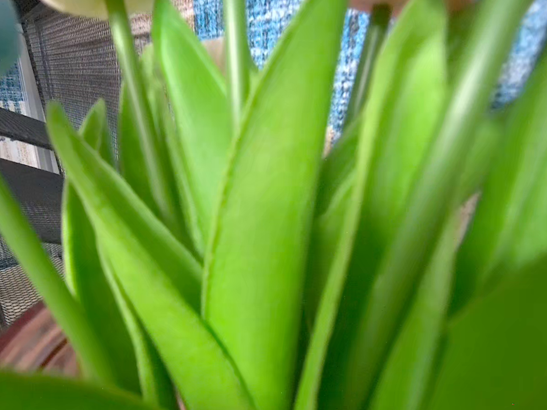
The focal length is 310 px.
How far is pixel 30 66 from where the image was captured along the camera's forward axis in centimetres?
46.6

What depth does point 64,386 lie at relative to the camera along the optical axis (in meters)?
0.04

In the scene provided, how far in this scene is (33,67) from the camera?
1.501 ft

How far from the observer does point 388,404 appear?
62mm

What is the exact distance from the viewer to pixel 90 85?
37.3 cm

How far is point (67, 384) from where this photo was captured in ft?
0.15

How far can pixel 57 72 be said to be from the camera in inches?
16.51
